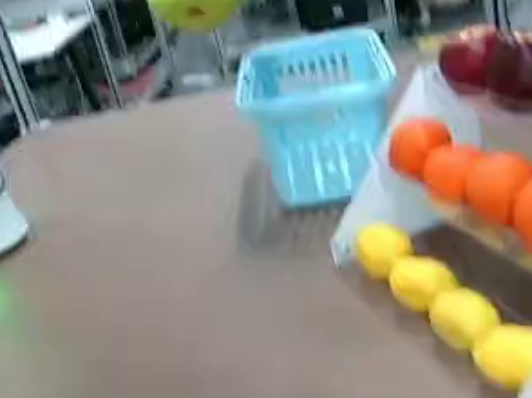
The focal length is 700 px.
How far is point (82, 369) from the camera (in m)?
0.79
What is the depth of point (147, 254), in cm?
102.1
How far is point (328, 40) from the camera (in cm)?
118.6
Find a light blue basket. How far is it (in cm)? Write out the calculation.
Location: (326, 152)
Opposite edges: (259, 133), (386, 102)
Size in pixels = √((386 − 259)² + (133 − 102)²) = 131 px
Actual size ≈ 18.0 cm
Distance = focal length × actual size / size in pixels = 700 × 18.0 / 131 = 96.2 cm
